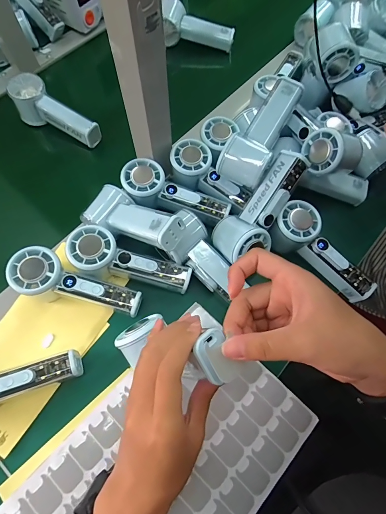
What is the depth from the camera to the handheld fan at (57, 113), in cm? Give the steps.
Edges: (10, 79), (94, 147)
Real span parallel to the image plane: about 17.7 cm
Span in pixels = sqrt((94 - 10)^2 + (147 - 79)^2) = 108 px
Focal length: about 300 px
Distance from the camera = focal length * real span / span in pixels = 300 * 17.7 / 108 = 49.2 cm
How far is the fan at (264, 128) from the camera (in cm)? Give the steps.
Edges: (285, 78), (233, 182)
Real span parallel to the image plane: about 15.5 cm
Span in pixels = sqrt((285 - 233)^2 + (182 - 78)^2) = 116 px
Distance from the camera = focal length * real span / span in pixels = 300 * 15.5 / 116 = 40.1 cm
